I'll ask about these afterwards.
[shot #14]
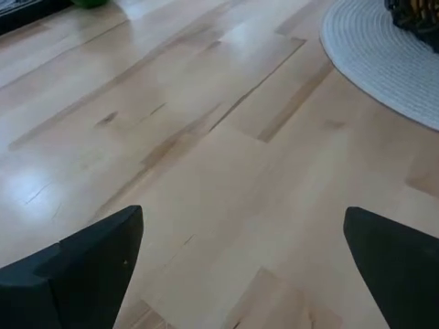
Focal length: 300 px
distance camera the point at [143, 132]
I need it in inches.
9.2 inches or so.
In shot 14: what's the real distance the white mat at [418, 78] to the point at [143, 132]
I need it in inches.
Roughly 8.9 inches in a straight line.
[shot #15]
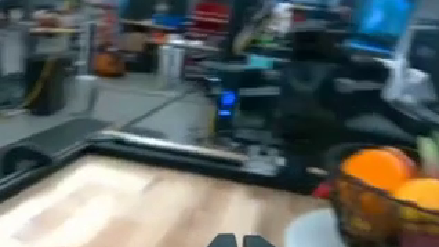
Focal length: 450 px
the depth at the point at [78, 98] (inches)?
Estimated at 151.9 inches.
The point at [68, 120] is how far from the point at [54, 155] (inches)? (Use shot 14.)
1.6 inches or so.
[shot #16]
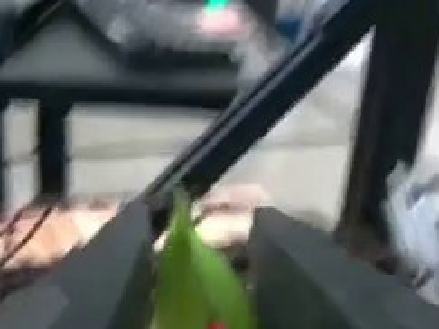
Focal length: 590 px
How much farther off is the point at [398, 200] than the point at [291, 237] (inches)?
About 11.2 inches further away.
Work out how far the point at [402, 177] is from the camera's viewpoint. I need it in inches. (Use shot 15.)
Somewhere near 18.3 inches.
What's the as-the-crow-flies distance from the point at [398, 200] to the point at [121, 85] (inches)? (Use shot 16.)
Roughly 9.6 inches.
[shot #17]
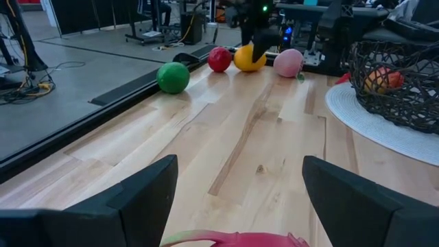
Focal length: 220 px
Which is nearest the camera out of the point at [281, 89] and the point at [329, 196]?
Going with the point at [329, 196].
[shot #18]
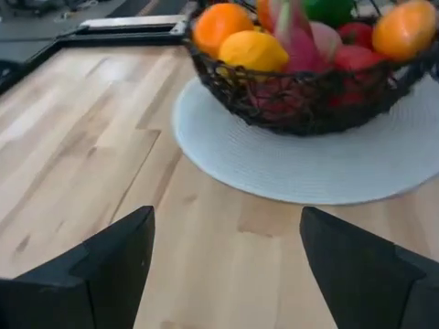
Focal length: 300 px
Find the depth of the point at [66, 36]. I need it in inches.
The camera is 26.4 inches from the point at [66, 36].
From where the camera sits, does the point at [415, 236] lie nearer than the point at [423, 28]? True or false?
true
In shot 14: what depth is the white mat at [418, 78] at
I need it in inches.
9.5 inches.
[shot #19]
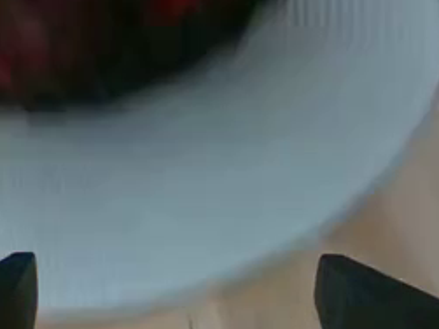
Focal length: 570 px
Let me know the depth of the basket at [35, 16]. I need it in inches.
Roughly 7.7 inches.
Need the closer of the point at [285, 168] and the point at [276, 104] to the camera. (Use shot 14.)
Going with the point at [285, 168].
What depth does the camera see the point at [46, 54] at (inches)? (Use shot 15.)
Estimated at 142.4 inches.
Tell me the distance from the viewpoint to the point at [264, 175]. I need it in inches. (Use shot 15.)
I'd estimate 24.1 inches.
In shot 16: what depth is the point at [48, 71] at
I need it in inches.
That's 19.6 inches.
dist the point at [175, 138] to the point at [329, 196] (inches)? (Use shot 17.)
~12.0 inches
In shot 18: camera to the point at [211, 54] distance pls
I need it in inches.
It's about 13.0 inches away.
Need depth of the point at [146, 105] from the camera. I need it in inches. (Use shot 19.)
That's 10.2 inches.
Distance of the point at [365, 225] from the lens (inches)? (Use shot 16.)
15.8 inches.
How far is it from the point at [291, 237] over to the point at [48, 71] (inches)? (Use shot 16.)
Around 17.5 inches.
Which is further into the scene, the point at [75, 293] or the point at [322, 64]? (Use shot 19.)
My answer is the point at [322, 64].
